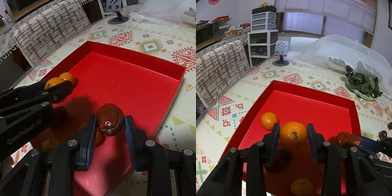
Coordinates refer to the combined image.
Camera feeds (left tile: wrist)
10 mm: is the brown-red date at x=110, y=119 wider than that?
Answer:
yes
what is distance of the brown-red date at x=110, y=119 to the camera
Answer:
109 mm
